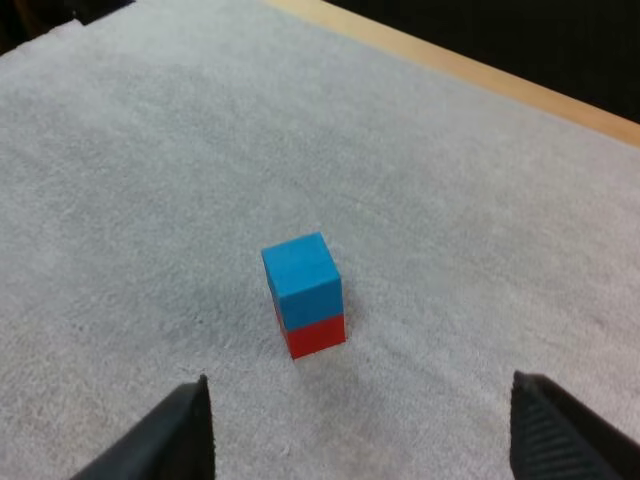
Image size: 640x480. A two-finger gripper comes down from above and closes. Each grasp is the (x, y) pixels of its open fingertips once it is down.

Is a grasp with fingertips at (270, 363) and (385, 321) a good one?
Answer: No

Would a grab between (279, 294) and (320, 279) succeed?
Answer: No

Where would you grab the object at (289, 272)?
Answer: [[257, 307], [347, 278]]

